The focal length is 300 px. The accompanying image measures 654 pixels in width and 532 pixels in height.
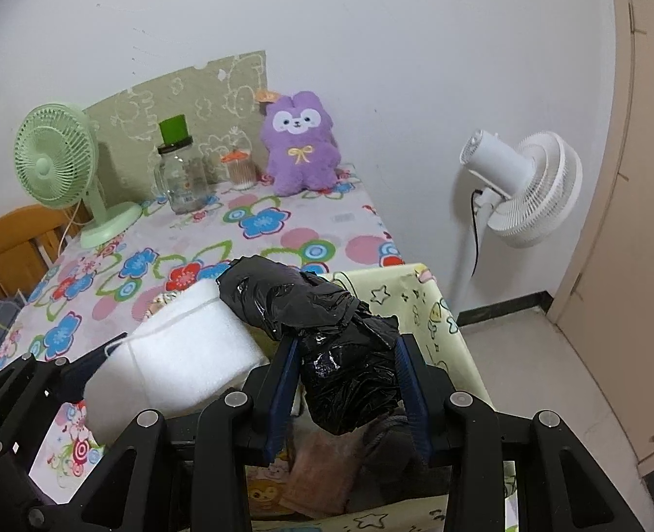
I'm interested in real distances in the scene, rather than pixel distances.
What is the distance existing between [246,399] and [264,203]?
479 millimetres

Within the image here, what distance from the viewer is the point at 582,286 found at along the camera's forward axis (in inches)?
33.55

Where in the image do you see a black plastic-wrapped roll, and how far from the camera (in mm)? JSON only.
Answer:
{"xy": [321, 323], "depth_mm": 114}

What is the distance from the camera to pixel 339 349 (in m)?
0.109

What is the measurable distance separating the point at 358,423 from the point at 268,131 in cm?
54.1

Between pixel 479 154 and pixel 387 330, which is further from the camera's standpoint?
pixel 479 154

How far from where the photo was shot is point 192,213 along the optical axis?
0.533m

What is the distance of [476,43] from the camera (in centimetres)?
49.3

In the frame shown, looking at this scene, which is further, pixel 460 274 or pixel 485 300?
pixel 485 300

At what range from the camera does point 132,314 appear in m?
0.324

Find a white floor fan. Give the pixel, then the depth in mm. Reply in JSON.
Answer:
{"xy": [526, 186], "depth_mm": 513}

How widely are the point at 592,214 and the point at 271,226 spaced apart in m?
1.066

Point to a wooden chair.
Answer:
(9,245)

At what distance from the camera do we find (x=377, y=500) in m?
0.129

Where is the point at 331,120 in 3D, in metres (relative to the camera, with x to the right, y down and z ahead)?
(0.007, -0.318, 0.603)

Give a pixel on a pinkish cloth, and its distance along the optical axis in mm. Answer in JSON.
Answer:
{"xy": [316, 474], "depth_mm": 146}

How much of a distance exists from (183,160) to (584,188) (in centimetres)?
119.0

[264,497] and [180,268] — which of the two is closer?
[264,497]

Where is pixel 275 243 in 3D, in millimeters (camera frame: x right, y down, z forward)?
(-71, -32, 414)

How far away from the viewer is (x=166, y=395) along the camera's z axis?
9.7 cm

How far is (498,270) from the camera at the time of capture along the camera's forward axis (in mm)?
945
